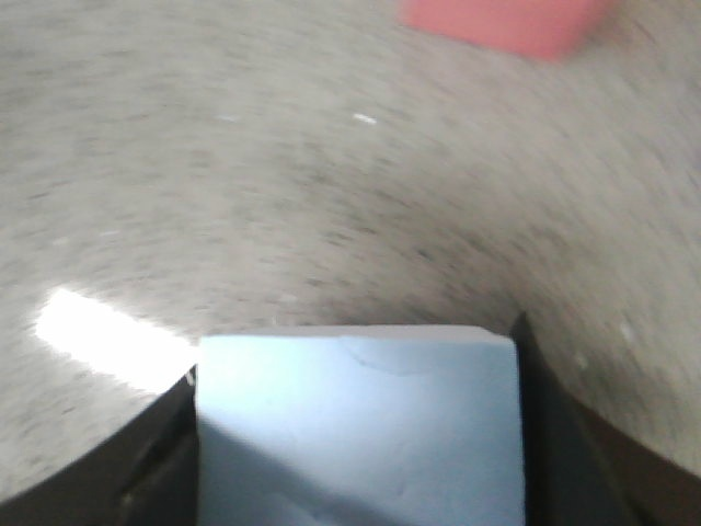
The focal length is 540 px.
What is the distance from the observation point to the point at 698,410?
7.91 inches

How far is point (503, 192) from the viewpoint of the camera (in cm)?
20.7

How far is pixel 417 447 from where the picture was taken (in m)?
0.096

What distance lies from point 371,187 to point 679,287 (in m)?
0.122

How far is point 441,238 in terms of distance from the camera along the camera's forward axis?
20.4 centimetres

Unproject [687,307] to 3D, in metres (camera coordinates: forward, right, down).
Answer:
(0.205, 0.128, 0.021)

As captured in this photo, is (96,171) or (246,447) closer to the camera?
(246,447)

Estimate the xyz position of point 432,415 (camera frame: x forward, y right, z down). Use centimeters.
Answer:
(9.6, 1.5, 2.9)

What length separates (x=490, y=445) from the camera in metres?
0.095

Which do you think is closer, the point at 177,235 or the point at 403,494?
the point at 403,494

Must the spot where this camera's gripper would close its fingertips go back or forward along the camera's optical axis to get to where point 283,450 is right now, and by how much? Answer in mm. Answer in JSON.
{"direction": "back", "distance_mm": 21}

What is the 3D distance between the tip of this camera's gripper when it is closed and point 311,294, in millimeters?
86

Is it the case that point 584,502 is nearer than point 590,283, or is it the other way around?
point 584,502

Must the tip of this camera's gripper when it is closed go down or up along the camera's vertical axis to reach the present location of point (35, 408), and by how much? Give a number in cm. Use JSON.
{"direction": "down", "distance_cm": 2.4}

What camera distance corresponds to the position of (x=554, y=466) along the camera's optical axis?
0.084 meters

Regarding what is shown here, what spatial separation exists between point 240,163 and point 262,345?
0.120 meters

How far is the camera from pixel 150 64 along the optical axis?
0.207m

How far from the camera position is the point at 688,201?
8.25 inches

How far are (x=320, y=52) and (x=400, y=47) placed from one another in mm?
31

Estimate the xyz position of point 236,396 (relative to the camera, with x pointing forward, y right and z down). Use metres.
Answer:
(0.097, -0.020, 0.026)

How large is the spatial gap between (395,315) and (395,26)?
0.369ft

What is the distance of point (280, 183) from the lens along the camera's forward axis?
204mm

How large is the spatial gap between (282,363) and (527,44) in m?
0.159

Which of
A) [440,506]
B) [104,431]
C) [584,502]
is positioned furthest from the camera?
[104,431]

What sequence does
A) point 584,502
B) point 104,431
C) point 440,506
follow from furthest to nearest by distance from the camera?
point 104,431 > point 440,506 > point 584,502

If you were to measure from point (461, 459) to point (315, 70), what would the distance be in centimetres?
16.0

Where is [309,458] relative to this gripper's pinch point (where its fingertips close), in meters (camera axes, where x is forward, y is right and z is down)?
(-0.021, -0.010, 0.005)
